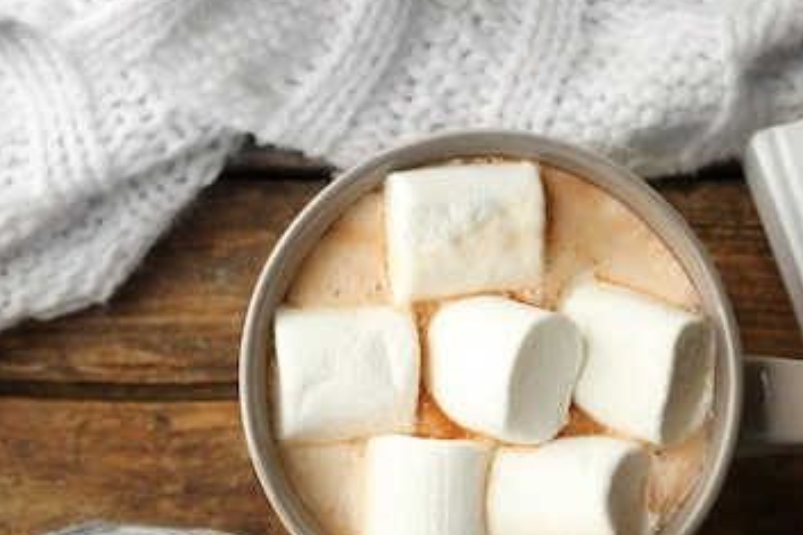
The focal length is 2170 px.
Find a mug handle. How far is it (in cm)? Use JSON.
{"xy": [801, 406], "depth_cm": 42.3}
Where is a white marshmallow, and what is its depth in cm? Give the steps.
Position in the image: (640, 363)
Opposite edges: (583, 281), (690, 429)
Apparent size = √((690 - 583)² + (429 - 281)²) = 183 px
True size ≈ 3.5 cm
Depth = focal length · true size / apparent size = 2170 · 3.5 / 183 = 41.5 cm
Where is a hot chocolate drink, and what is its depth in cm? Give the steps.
Position in the image: (563, 265)
Opposite edges: (303, 501), (667, 251)
Apparent size = √((667 - 303)² + (501 - 251)²) = 442 px
True size ≈ 8.8 cm
Depth = focal length · true size / apparent size = 2170 · 8.8 / 442 = 43.2 cm
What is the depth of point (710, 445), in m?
0.424
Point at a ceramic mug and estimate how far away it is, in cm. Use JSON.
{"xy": [735, 385], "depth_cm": 41.4}
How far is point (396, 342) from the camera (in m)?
0.422
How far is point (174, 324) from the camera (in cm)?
50.0
